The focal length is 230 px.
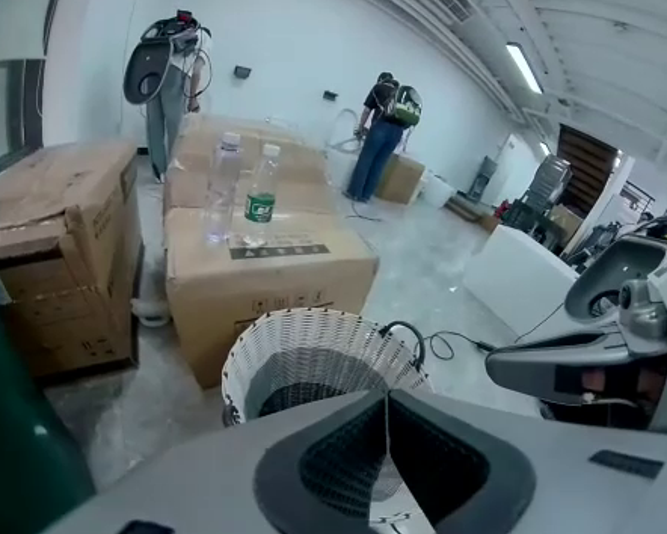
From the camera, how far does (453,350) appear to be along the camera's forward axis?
3.364ft

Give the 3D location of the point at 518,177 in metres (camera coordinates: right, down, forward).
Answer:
(3.767, -2.001, 3.620)

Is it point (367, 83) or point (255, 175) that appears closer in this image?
point (255, 175)

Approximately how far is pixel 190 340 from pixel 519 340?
185.4 cm

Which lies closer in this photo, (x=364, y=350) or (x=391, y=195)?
(x=364, y=350)

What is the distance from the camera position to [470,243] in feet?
8.394

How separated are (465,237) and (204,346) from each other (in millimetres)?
3097

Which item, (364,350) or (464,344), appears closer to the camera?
(364,350)

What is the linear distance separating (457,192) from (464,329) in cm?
360.6

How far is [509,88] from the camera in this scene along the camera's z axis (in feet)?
8.095

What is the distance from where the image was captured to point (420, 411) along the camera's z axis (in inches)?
2.96

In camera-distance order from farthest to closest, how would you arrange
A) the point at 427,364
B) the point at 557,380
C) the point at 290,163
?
the point at 427,364 > the point at 290,163 > the point at 557,380

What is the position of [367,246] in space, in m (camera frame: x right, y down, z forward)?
(0.103, -0.064, 0.696)

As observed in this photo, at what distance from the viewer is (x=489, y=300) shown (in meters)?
1.467

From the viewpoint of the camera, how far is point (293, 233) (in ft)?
2.112

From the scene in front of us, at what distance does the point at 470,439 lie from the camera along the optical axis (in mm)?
51

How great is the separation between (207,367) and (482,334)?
1.432 m

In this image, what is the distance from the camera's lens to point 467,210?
351.1 centimetres

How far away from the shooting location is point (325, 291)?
2.045 ft

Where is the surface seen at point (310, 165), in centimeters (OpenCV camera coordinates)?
(-9.7, -38.5, 84.3)

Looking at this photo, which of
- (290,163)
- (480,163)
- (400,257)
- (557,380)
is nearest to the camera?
(557,380)

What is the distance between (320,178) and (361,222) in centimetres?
125.8

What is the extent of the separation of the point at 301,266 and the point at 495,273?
155.4 cm
